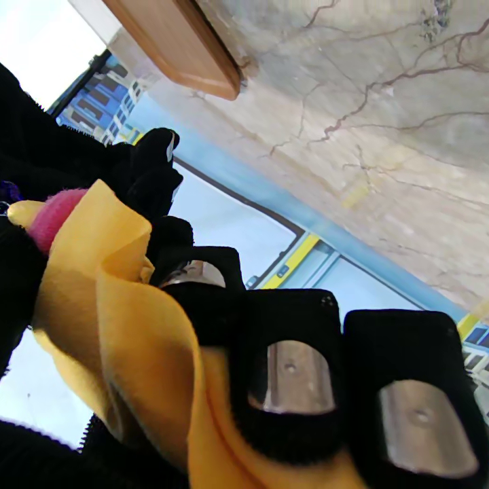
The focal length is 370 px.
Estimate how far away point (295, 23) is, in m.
0.218
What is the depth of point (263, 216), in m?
0.604
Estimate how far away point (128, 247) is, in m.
0.089
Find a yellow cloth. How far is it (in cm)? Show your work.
Position in the image: (113, 331)
Opposite edges: (115, 434), (215, 347)
Size in the image = sqrt((215 - 115)^2 + (434 - 347)^2) = 133 px
Physical size ≈ 2.8 cm
Depth = focal length * physical size / size in the image = 370 * 2.8 / 133 = 7.8 cm
